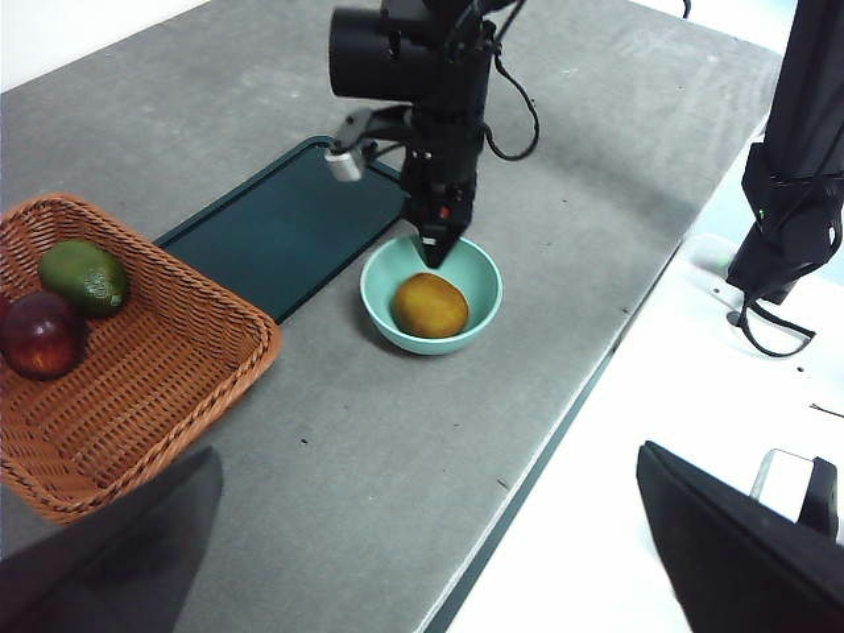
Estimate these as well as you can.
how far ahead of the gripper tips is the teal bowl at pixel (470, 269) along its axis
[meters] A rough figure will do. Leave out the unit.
0.42

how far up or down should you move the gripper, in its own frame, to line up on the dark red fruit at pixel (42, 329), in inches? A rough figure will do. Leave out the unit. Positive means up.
-4

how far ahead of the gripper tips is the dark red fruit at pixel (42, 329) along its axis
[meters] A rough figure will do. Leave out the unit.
0.32

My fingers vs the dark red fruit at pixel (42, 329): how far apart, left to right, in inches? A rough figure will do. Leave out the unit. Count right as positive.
-12

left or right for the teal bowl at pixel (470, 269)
right

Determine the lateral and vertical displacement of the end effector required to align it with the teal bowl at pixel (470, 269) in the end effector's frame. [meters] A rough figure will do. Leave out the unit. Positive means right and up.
(0.03, -0.08)

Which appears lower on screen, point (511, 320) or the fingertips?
the fingertips

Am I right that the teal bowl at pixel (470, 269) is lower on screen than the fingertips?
no

